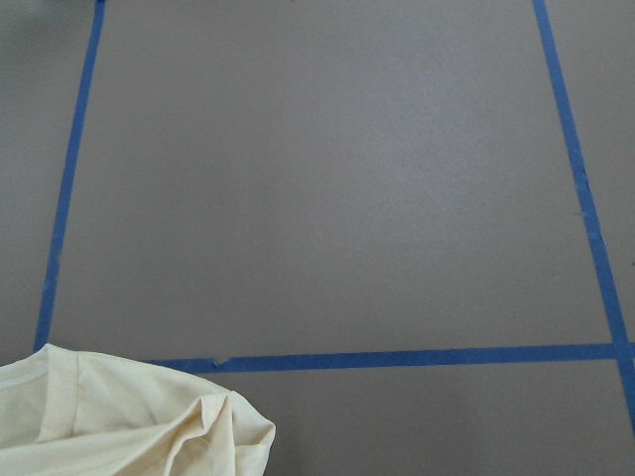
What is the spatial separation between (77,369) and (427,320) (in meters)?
0.237

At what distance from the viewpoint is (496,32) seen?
390mm

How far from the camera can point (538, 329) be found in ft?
0.994

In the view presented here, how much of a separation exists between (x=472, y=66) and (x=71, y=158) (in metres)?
0.341

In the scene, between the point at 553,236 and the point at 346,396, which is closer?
the point at 346,396

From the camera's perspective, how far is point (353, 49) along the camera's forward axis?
1.299 ft

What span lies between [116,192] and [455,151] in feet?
0.882

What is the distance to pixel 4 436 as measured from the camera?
0.299 meters

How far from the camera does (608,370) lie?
291 mm

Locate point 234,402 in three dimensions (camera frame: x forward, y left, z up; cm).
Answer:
(29.4, 5.4, -10.6)

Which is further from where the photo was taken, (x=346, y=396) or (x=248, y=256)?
(x=248, y=256)

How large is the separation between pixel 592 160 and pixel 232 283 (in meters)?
0.282

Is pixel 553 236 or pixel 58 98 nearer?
pixel 553 236

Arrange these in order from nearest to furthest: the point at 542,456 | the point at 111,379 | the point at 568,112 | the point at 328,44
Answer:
the point at 542,456
the point at 111,379
the point at 568,112
the point at 328,44

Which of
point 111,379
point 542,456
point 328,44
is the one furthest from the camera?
point 328,44

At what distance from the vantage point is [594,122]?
35.2 cm

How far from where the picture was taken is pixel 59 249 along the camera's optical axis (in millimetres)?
352

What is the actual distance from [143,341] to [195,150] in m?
0.155

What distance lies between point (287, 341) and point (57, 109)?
0.289 meters

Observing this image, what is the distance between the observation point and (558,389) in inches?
11.39

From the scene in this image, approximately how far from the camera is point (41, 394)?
306mm

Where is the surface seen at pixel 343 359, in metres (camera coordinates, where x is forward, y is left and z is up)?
(0.307, -0.017, -0.082)

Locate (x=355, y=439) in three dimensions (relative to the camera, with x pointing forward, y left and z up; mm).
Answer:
(289, -23, -128)
